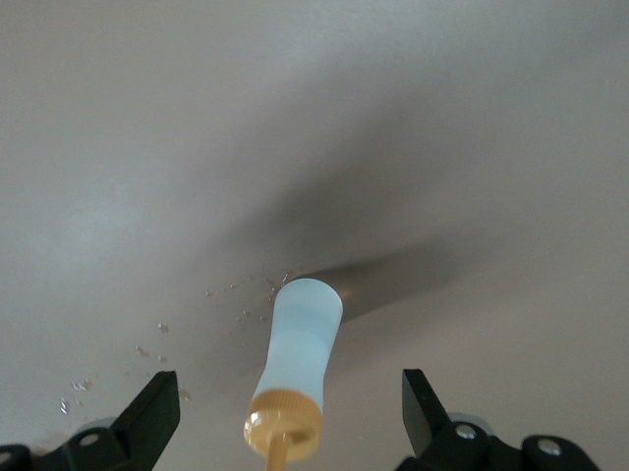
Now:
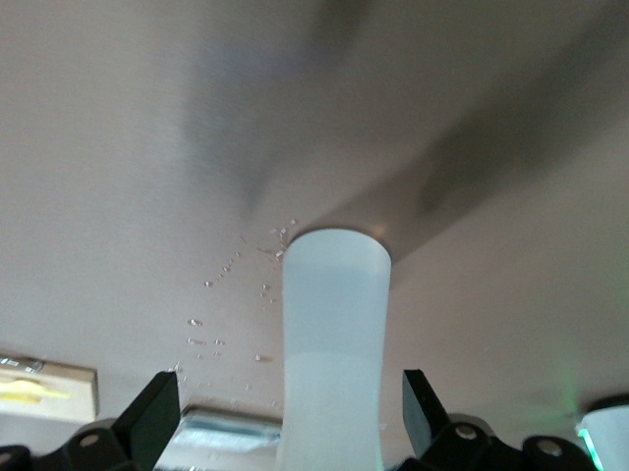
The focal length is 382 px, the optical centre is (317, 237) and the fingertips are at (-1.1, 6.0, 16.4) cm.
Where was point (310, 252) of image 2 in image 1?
[301, 291]
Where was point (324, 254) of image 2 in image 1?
[311, 294]
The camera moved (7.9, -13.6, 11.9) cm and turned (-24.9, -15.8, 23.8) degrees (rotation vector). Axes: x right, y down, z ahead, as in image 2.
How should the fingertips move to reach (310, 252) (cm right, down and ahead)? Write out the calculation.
Match in image 1: (301, 291)
Lens distortion: small
With the camera's turn undone = (301, 291) rotated by (24.9, 15.8, -23.8) degrees = (397, 103)
Parallax in y = 103 - 252 = -149 px
Pixels from centre = 103 - 237 = -134 px
Depth = (focal length * move down - pixels from centre * move ahead) / parallax = (382 * (-13.6) - (-134) * 11.9) / (-149) = (-5195.2 - (-1594.6)) / (-149) = -3600.6 / (-149) = 24.2 cm
Right of the camera = (x - centre x) * depth / focal length = (310 - 317) * 24.2 / 382 = -0.4 cm
Down from the camera = (y - centre y) * depth / focal length = (252 - 237) * 24.2 / 382 = 1.0 cm
Offset = (right, down, depth) - fingertips = (-0.4, 1.0, 24.2) - (-1.1, 6.0, 16.4) = (0.7, -5.0, 7.8) cm
Is that point where the fingertips would close? no
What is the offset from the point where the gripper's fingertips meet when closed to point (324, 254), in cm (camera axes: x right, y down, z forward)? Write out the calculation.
Match in image 1: (311, 294)
Lens distortion: small
With the camera's turn undone = (311, 294) rotated by (24.9, 15.8, -23.8) degrees = (408, 101)
Parallax in y = 101 - 254 = -153 px
Pixels from centre = 101 - 237 = -136 px
Depth = (focal length * move down - pixels from centre * move ahead) / parallax = (382 * (-13.6) - (-136) * 11.9) / (-153) = (-5195.2 - (-1618.4)) / (-153) = -3576.8 / (-153) = 23.4 cm
Right of the camera = (x - centre x) * depth / focal length = (324 - 317) * 23.4 / 382 = 0.4 cm
Down from the camera = (y - centre y) * depth / focal length = (254 - 237) * 23.4 / 382 = 1.0 cm
Offset = (right, down, depth) - fingertips = (0.4, 1.0, 23.4) - (-1.1, 6.0, 16.4) = (1.5, -5.0, 7.0) cm
Is that point where the fingertips would close? no
